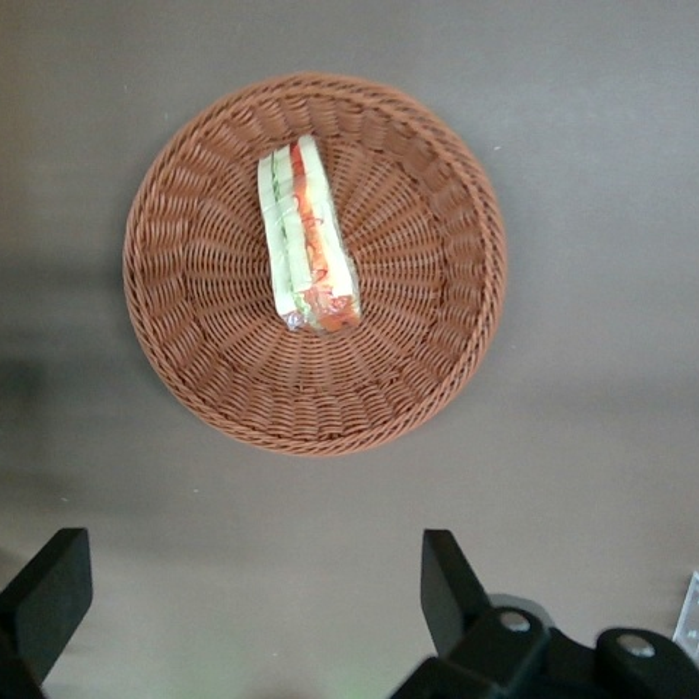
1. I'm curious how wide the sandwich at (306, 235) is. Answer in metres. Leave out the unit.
0.052
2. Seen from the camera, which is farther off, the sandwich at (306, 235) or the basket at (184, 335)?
basket
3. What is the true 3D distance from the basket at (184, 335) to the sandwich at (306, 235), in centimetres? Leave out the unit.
15.9
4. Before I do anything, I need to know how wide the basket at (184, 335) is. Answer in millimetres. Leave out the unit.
292
